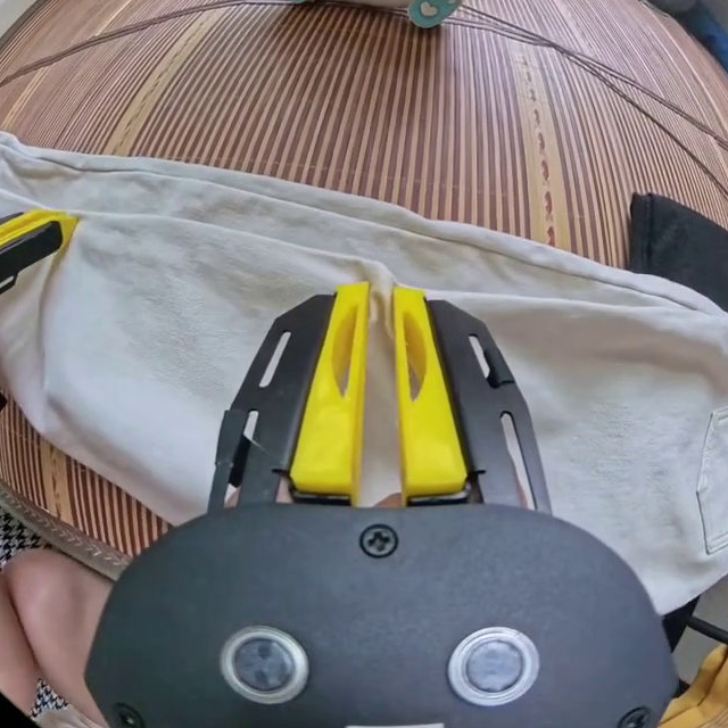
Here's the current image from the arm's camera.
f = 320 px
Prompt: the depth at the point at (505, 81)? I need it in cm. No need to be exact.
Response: The distance between the lens and the point at (505, 81) is 23 centimetres.

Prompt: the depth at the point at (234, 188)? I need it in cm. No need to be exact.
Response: The distance between the lens and the point at (234, 188) is 20 centimetres.

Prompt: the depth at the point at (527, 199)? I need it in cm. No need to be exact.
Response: The distance between the lens and the point at (527, 199) is 22 centimetres.

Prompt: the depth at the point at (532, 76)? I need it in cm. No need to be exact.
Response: The distance between the lens and the point at (532, 76) is 23 centimetres.

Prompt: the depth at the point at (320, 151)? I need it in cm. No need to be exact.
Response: The distance between the lens and the point at (320, 151) is 22 centimetres.

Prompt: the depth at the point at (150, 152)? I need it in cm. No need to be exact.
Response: The distance between the lens and the point at (150, 152) is 22 centimetres.

